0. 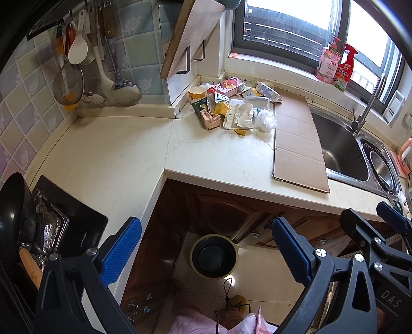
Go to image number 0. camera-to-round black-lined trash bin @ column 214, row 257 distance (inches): 34.2
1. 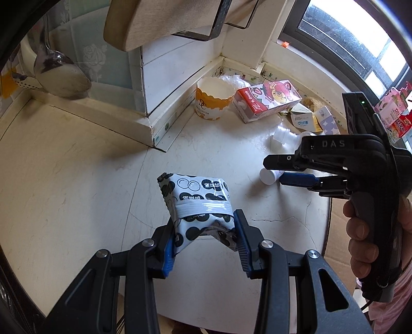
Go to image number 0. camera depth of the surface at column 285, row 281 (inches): 30.2
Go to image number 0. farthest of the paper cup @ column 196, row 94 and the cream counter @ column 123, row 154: paper cup
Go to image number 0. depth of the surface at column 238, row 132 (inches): 16.4
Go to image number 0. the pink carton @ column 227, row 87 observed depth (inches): 19.1
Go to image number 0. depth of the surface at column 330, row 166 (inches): 23.9
